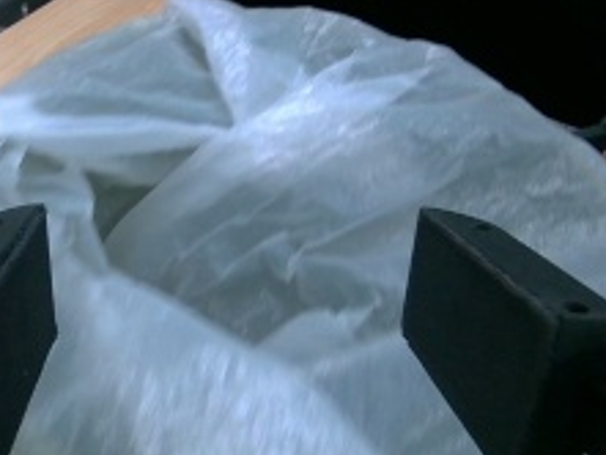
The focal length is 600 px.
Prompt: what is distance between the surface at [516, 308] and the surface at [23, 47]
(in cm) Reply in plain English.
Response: Best guess: 56.2 centimetres.

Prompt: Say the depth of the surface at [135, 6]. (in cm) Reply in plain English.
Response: Depth: 61.3 centimetres.

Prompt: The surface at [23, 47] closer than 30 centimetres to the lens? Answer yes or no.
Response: no

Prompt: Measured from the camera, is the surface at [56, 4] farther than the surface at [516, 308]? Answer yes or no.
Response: yes

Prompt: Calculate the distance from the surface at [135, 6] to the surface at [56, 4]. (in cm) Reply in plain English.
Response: 8.1 centimetres

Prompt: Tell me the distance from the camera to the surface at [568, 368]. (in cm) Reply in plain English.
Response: Depth: 8.0 centimetres.

